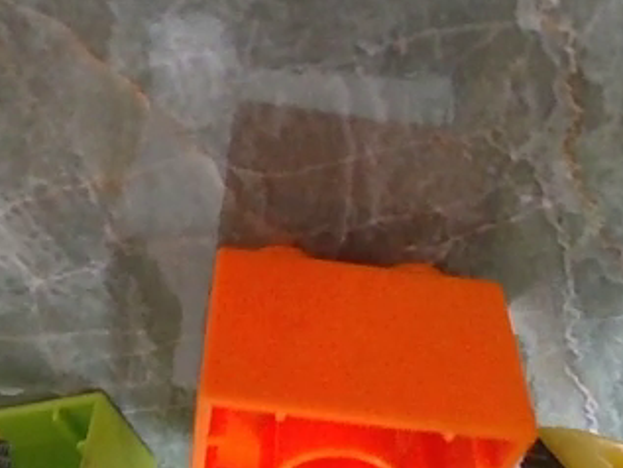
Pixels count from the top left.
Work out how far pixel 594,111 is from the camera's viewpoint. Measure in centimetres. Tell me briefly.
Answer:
It's roughly 7.6 cm from the lens.
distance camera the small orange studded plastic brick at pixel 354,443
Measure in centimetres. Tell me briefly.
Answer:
I'd estimate 8.0 cm.
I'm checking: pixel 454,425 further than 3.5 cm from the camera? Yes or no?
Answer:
Yes.
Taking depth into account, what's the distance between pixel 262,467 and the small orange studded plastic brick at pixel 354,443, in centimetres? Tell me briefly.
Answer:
Close to 1.8 cm.
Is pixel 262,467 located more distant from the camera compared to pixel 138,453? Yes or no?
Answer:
No.
